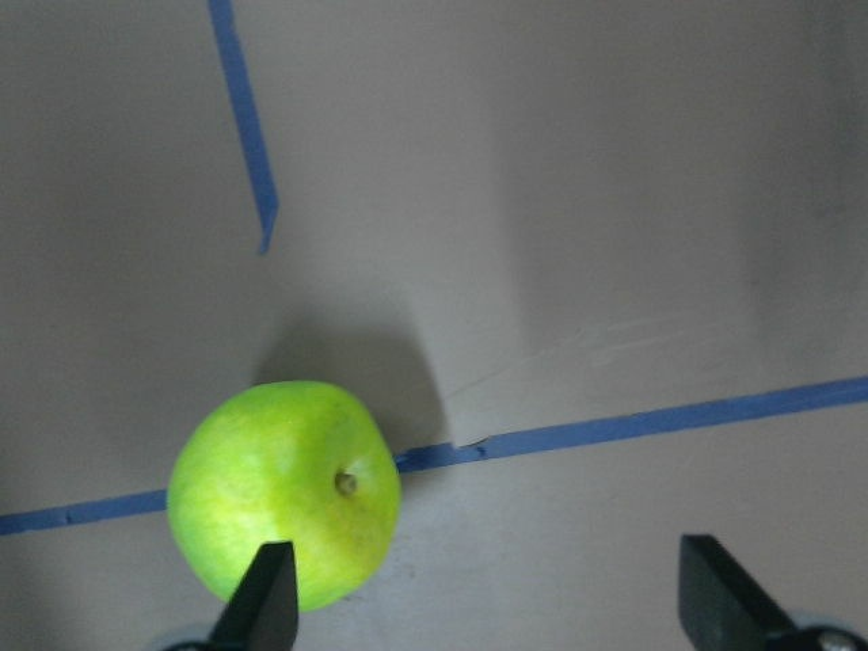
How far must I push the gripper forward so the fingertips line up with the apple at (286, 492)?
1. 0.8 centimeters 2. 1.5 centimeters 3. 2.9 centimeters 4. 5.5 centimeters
4
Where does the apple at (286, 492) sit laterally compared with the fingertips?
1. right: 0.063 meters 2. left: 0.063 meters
2
